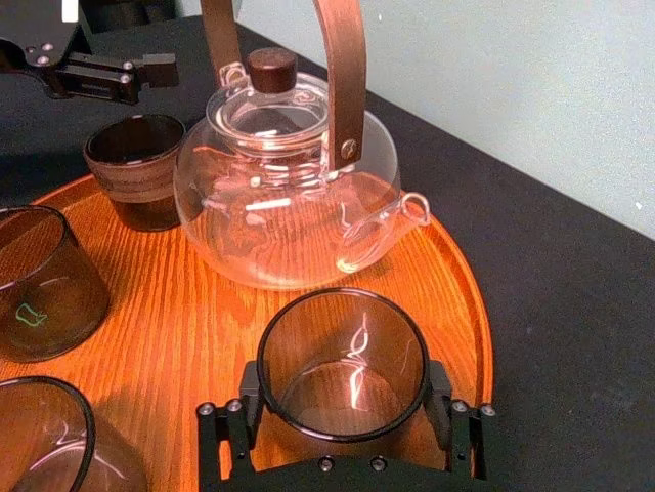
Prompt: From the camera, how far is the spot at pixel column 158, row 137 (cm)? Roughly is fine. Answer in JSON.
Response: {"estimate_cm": 31}

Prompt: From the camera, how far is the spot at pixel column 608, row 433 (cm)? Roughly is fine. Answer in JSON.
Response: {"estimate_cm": 19}

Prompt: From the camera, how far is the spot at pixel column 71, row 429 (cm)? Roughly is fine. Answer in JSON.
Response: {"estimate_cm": 18}

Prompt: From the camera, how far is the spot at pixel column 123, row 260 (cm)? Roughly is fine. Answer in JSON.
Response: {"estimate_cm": 28}

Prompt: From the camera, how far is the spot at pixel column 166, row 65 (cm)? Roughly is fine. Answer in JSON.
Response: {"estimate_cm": 24}

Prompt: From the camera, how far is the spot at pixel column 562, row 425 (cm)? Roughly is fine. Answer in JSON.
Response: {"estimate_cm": 19}

